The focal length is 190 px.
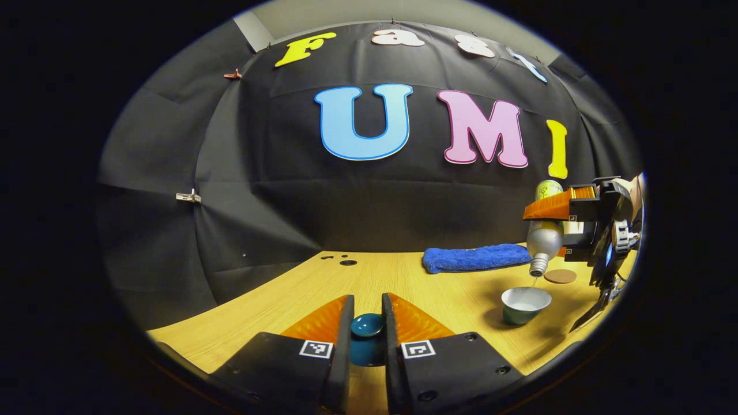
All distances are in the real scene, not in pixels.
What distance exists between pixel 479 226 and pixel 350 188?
1.611 ft

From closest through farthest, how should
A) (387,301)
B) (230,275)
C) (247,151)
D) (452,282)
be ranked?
(387,301) → (452,282) → (230,275) → (247,151)

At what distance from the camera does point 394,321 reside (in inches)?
3.69

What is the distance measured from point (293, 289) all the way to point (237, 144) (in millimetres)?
590

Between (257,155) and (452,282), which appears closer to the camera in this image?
(452,282)

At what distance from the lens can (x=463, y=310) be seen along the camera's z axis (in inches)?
9.60

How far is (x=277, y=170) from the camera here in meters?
0.582

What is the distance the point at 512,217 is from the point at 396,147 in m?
0.534

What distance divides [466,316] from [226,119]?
0.922m

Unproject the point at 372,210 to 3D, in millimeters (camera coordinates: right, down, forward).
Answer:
(12, -7, 624)

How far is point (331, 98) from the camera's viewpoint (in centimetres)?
51.3

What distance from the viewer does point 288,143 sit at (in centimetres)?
55.8

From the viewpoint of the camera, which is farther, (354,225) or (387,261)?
(354,225)

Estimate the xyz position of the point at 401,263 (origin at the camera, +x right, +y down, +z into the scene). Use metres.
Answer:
(0.104, 0.180, 0.554)

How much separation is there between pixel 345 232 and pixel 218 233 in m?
0.461

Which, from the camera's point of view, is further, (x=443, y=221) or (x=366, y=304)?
(x=443, y=221)

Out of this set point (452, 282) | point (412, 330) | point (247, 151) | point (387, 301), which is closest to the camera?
point (412, 330)

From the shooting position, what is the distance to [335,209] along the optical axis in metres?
0.632

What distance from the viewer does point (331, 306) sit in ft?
0.389

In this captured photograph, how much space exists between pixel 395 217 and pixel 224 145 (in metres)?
0.683

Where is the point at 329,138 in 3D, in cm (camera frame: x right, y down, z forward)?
(-12.6, -27.4, 54.5)

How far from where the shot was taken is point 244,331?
0.528ft

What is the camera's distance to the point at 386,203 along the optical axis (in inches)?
24.05
